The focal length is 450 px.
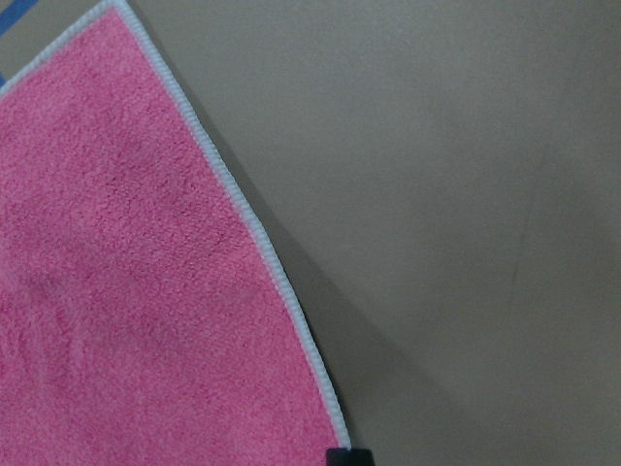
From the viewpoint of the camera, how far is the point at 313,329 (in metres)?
0.191

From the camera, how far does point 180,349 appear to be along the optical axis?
20.0cm

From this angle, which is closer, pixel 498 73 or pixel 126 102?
pixel 498 73

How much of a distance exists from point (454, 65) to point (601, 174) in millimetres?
70

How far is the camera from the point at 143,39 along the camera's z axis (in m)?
0.208

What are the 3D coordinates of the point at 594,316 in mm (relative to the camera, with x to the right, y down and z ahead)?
(107, 32, 168)

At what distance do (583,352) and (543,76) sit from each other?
10.7cm

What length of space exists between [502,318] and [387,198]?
0.065 meters

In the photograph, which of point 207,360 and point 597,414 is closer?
point 597,414

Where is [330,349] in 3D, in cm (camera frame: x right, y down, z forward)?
(0.8, 5.0, 18.9)

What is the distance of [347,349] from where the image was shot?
188 millimetres

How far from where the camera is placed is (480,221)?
177 mm

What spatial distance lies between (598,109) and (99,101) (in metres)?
0.215

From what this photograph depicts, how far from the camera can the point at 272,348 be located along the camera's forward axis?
0.629 ft

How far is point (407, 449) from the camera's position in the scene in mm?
182

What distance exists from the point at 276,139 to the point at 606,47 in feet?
0.437

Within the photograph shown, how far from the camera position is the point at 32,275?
0.711 feet

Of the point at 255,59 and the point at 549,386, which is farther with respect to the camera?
the point at 255,59

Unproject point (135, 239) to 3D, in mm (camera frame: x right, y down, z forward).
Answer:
(-81, 4, 206)

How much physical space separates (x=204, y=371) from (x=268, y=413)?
34mm

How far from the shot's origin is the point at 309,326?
0.627ft
